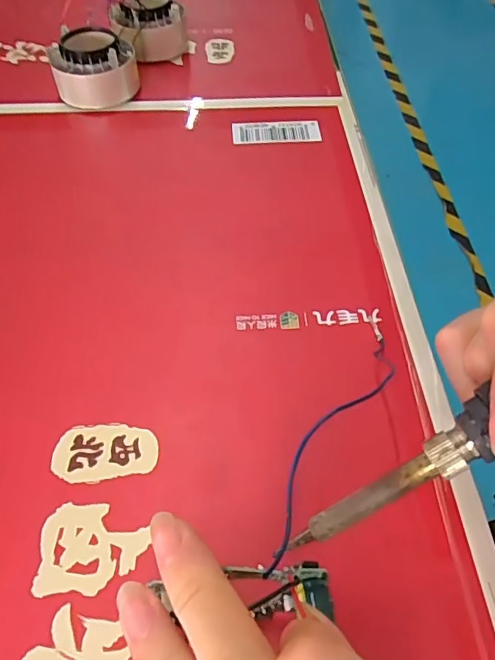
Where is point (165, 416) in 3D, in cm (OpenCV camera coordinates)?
(-4.1, 4.3, 25.3)

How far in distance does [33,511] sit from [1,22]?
48.1 cm

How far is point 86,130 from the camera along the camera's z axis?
1.330 feet

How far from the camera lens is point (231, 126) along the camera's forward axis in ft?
1.295

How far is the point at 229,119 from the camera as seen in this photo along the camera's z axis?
400 mm

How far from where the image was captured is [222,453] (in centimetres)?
24.1

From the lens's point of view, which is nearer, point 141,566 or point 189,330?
point 141,566

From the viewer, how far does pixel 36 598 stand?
202 millimetres

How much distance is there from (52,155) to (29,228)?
7.4 centimetres

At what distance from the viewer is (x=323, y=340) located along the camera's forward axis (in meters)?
0.279

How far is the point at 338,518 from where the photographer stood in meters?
0.151

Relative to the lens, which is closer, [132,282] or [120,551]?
[120,551]

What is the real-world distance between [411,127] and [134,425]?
187.6 centimetres

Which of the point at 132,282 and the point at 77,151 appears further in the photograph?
the point at 77,151

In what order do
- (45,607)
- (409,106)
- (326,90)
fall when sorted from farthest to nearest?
(409,106) > (326,90) > (45,607)

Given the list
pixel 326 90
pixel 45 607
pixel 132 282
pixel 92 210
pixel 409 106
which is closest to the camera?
pixel 45 607

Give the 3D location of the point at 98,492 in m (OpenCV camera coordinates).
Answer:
(-0.067, 0.073, 0.228)

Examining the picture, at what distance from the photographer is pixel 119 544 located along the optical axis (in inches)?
8.47

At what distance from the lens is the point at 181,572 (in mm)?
138

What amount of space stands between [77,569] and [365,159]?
1.050 feet

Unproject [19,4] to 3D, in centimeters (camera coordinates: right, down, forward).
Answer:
(-23.0, -32.9, 51.4)

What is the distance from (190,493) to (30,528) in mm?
69

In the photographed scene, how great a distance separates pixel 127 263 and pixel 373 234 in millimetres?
160
